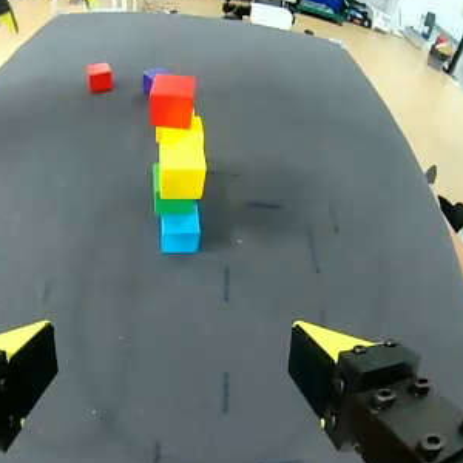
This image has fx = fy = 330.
Q1. How far away from the viewer does the red cube near (172, 93) sit?
A1. around 216 millimeters

Q2. From this photo, how wide is the red cube near (172, 93)?
A2. around 30 millimeters

Q3. the yellow cube near (182, 158), width
A3. around 30 millimeters

Q4. If I drew a straight line from the yellow cube near (182, 158) to the red cube near (172, 93), how long would it be?
A4. around 47 millimeters

